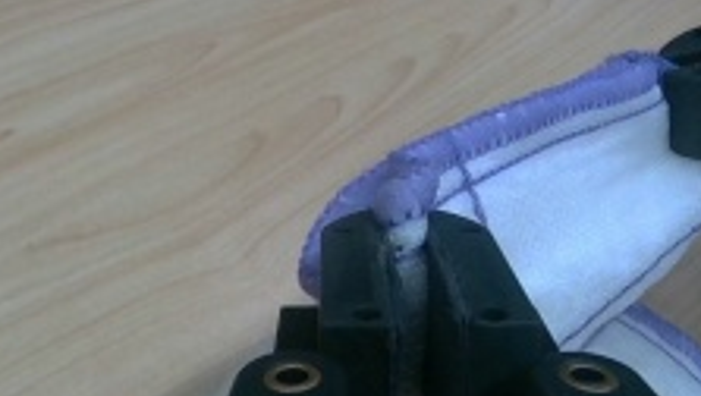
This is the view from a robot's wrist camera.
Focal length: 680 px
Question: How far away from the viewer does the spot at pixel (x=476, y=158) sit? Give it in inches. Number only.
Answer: 4.2

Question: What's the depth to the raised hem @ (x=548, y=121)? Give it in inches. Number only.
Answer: 4.8

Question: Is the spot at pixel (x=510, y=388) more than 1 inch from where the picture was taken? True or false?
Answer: True.

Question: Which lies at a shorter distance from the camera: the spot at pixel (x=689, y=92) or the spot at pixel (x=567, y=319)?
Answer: spot at pixel (x=567, y=319)

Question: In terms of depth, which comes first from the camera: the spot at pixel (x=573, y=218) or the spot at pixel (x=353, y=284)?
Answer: spot at pixel (x=353, y=284)

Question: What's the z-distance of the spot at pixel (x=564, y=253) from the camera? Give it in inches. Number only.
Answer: 4.5

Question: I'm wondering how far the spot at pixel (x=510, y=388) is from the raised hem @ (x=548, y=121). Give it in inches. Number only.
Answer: 2.4

